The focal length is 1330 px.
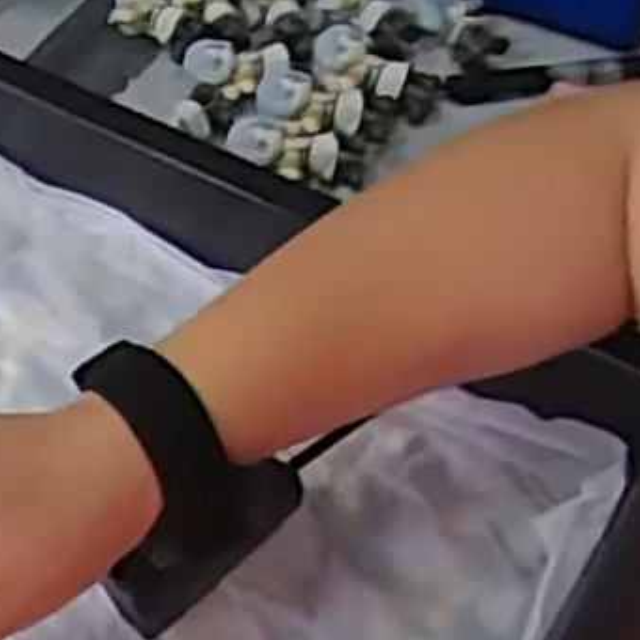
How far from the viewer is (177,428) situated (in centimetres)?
37.5

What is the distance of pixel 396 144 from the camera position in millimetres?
580

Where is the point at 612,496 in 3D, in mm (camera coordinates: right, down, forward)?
(93, 56, 438)

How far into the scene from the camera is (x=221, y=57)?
58.8 cm

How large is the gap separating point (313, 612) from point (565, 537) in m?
0.09

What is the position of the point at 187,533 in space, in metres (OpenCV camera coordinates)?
(-0.038, 0.061, 0.383)

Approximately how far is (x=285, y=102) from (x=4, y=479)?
28.1cm

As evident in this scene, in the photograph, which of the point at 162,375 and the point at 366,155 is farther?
the point at 366,155

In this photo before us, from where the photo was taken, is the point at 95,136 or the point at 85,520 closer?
the point at 85,520

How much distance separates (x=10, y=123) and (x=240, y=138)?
10.0cm

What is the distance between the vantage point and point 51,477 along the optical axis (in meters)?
0.34

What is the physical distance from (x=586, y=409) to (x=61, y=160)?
22.4 cm

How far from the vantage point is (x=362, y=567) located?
18.12 inches

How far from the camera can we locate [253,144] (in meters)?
0.57

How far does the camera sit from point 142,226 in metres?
0.52

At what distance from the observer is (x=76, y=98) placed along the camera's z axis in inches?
19.79

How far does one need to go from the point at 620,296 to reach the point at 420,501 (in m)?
0.10

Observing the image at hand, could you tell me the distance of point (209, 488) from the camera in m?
0.38

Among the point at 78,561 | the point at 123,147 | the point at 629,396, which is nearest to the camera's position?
the point at 78,561

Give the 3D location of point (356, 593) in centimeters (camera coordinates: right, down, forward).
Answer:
(1.2, 9.1, 44.8)

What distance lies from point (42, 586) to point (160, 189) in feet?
0.67

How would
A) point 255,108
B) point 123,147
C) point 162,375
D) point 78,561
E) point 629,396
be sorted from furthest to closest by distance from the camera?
1. point 255,108
2. point 123,147
3. point 629,396
4. point 162,375
5. point 78,561

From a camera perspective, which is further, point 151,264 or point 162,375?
point 151,264
